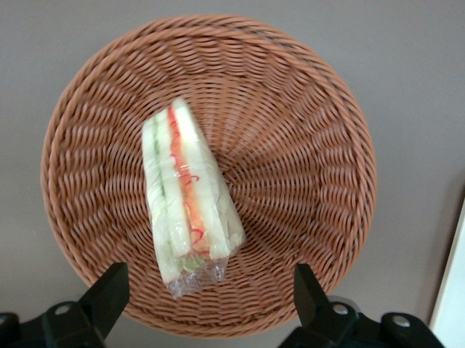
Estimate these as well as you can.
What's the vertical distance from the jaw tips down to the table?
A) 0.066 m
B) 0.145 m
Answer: B
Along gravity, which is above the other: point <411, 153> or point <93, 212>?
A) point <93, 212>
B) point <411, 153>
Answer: A
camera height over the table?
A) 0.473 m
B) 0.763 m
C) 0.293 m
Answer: C
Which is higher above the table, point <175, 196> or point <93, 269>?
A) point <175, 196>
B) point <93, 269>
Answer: A
